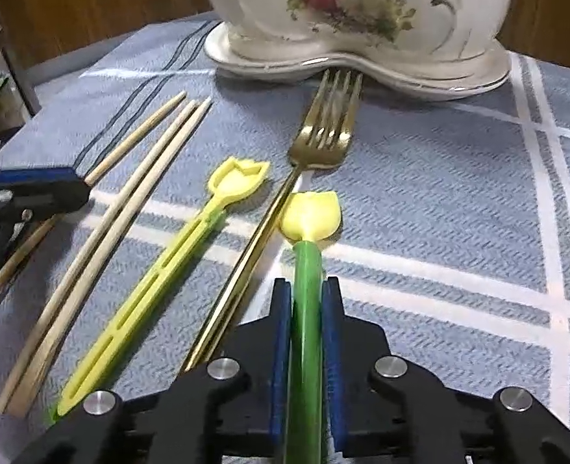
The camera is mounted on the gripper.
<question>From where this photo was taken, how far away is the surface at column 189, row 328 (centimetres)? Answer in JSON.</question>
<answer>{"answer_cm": 13.7}</answer>
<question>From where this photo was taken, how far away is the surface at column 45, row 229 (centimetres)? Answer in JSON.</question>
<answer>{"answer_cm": 17.2}</answer>
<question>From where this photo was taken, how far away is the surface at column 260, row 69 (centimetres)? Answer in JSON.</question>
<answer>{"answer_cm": 20.3}</answer>
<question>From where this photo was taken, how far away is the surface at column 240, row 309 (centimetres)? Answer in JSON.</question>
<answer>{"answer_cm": 14.0}</answer>
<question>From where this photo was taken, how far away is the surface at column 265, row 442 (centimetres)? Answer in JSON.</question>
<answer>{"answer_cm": 6.8}</answer>
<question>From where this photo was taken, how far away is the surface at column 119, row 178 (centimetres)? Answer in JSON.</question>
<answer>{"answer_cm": 19.2}</answer>
